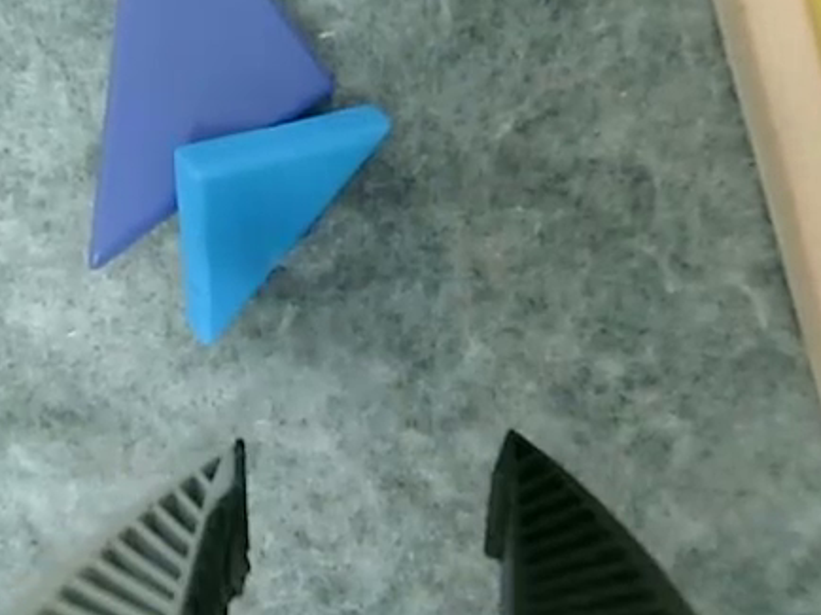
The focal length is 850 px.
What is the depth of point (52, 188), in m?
0.146
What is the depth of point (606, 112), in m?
0.145
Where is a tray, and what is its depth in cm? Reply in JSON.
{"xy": [782, 210], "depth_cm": 14.3}
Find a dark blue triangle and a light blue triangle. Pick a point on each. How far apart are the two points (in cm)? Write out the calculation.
Dark blue triangle: at (190, 52), depth ~ 13.4 cm
Light blue triangle: at (252, 203), depth ~ 13.2 cm
Difference across the image ~ 2.6 cm
Depth difference = 13.4 - 13.2 = 0.2 cm
Straight-line distance = sqrt(difference across the image**2 + depth difference**2) = sqrt(2.6**2 + 0.2**2) = 2.6 cm
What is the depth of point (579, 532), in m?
0.106
